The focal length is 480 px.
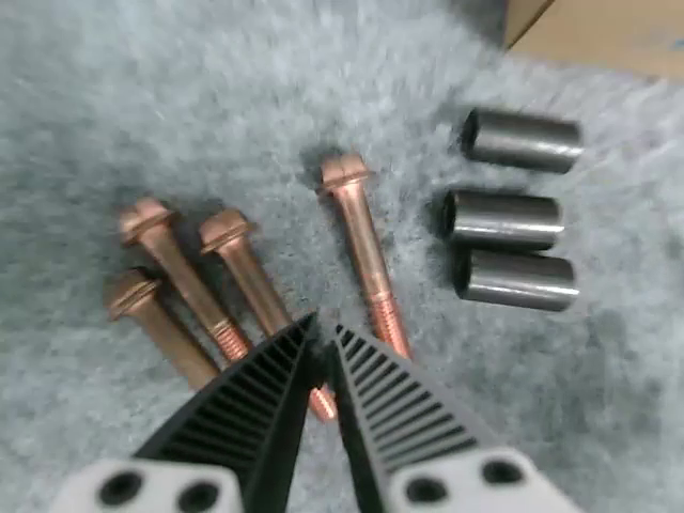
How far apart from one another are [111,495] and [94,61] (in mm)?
152

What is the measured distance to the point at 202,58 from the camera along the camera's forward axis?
172 mm

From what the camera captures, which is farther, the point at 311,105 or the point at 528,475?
the point at 311,105

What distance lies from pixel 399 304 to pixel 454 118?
2.80 inches

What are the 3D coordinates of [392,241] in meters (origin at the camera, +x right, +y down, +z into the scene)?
(0.018, -0.005, 0.170)

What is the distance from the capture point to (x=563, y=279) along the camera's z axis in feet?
0.530

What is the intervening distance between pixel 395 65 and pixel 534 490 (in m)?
0.149

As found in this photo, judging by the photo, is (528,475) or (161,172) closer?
(528,475)

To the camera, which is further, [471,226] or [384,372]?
[471,226]

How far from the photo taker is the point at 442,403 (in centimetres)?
9.1

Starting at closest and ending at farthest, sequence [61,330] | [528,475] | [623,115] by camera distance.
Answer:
1. [528,475]
2. [61,330]
3. [623,115]

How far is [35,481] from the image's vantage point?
0.508 ft

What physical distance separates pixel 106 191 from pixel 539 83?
16.0 cm

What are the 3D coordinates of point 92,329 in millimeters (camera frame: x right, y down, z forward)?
(-83, 24, 161)

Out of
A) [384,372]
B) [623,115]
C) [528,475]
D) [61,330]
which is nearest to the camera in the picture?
[528,475]

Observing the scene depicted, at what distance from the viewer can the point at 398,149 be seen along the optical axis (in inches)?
6.84

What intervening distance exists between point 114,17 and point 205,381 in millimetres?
131

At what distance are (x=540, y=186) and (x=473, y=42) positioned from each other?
59mm

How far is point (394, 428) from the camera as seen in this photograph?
0.087m

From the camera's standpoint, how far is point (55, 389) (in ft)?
0.518

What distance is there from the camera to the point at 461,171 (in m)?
0.174

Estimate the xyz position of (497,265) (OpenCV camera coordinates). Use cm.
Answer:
(5.2, 0.3, 16.1)

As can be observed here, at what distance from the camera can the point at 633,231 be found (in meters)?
0.177
